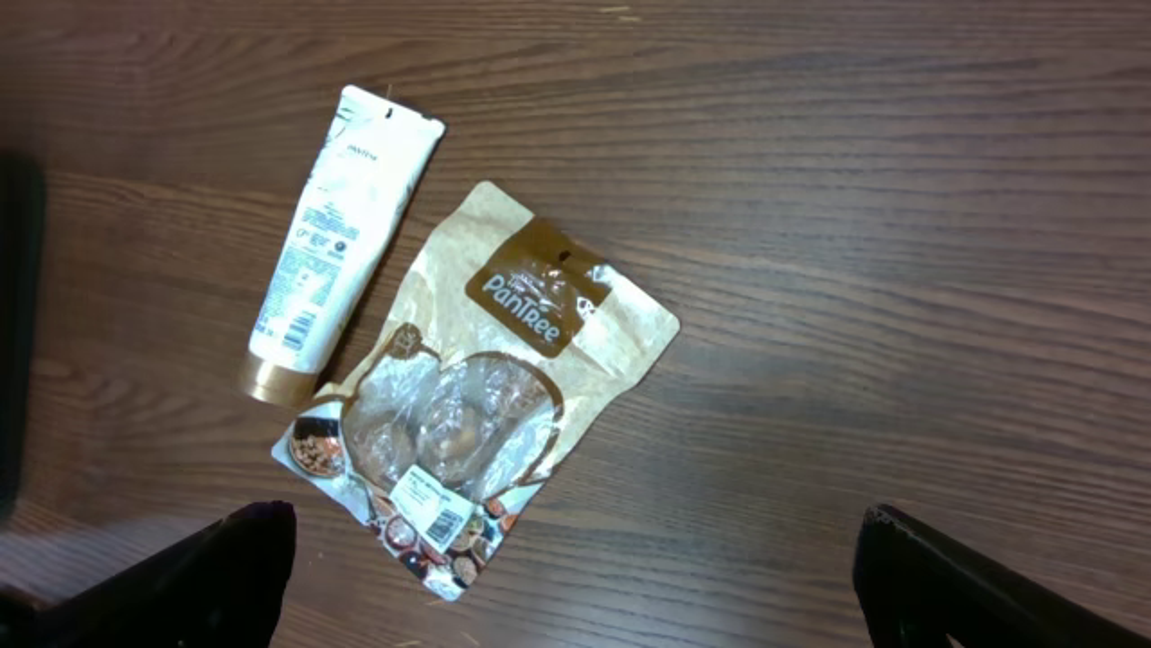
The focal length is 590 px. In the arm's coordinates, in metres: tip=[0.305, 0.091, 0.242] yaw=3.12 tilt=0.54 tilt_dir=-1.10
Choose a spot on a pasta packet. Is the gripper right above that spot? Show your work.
Pasta packet: pixel (526, 333)
Where the gripper would land: (690, 399)
Error right in the picture ≈ -0.095 m
Error up in the picture ≈ 0.037 m
Picture right, in the arm's axes = (cos(yaw), sin(yaw)) = (cos(3.12), sin(3.12)) = (-1.000, 0.022)
Picture up, in the arm's axes = (-sin(yaw), cos(yaw)) = (-0.022, -1.000)
Move = error right × picture right + error up × picture up = -0.095 × (-1.000, 0.022) + 0.037 × (-0.022, -1.000) = (0.094, -0.039) m
Target = tip + move = (0.305, 0.091) + (0.094, -0.039) = (0.399, 0.052) m
Distance to move = √(0.094² + (-0.039)²) = 0.102 m
Lined up (within 0.02 m)? 0.102 ≥ 0.02, so no
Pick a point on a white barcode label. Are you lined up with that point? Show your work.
White barcode label: pixel (437, 512)
Where the gripper would land: (690, 399)
Error right in the picture ≈ -0.154 m
Error up in the picture ≈ -0.074 m
Picture right, in the arm's axes = (cos(yaw), sin(yaw)) = (cos(3.12), sin(3.12)) = (-1.000, 0.022)
Picture up, in the arm's axes = (-sin(yaw), cos(yaw)) = (-0.022, -1.000)
Move = error right × picture right + error up × picture up = -0.154 × (-1.000, 0.022) + (-0.074) × (-0.022, -1.000) = (0.156, 0.071) m
Target = tip + move = (0.305, 0.091) + (0.156, 0.071) = (0.461, 0.162) m
Distance to move = √(0.156² + 0.071²) = 0.171 m
Lined up (within 0.02 m)? 0.171 ≥ 0.02, so no
